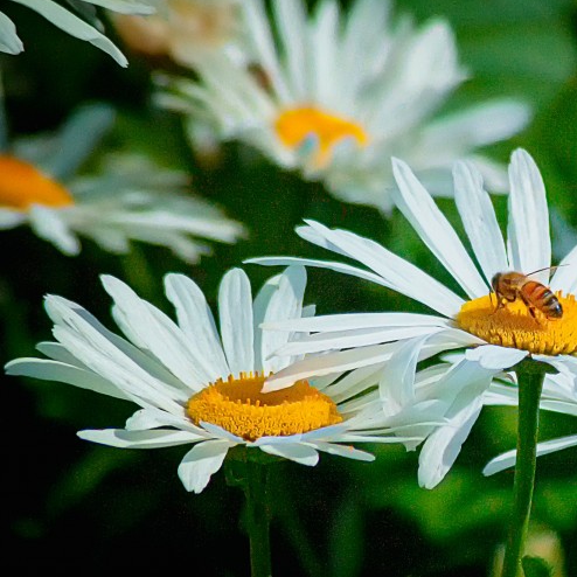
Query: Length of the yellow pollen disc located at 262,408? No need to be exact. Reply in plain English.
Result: It's 1 inch long.
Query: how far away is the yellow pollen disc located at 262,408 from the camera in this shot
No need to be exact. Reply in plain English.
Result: Close to 12 inches.
